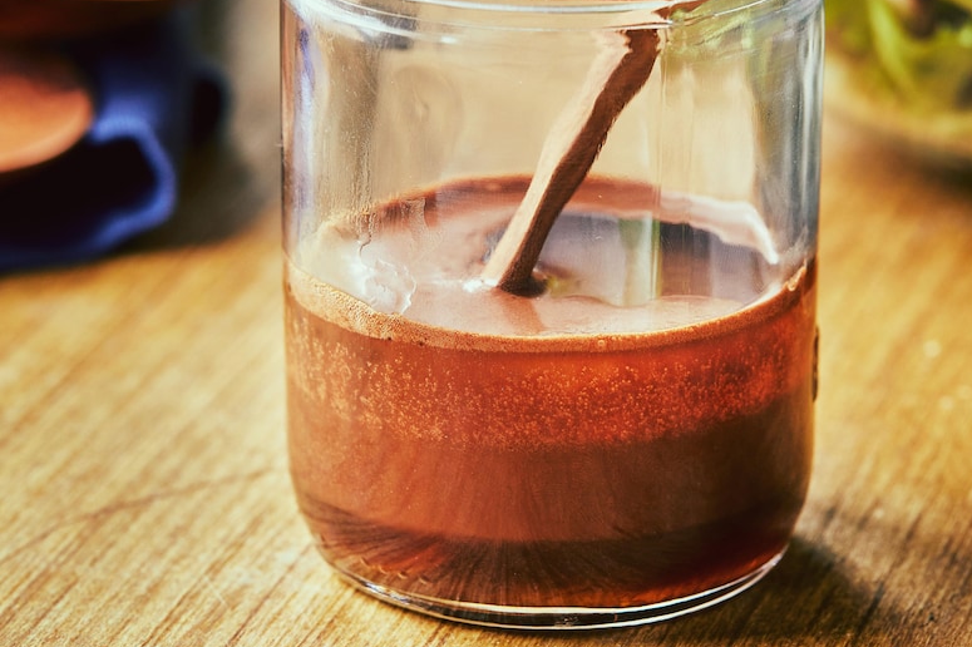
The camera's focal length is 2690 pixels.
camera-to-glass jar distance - 418 millimeters
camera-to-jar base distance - 407 millimeters
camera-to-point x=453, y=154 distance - 421 millimeters
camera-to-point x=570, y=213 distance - 409 millimeters
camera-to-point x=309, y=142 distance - 419 millimeters
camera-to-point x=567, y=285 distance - 402 millimeters
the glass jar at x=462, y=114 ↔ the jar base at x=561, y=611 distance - 78 millimeters
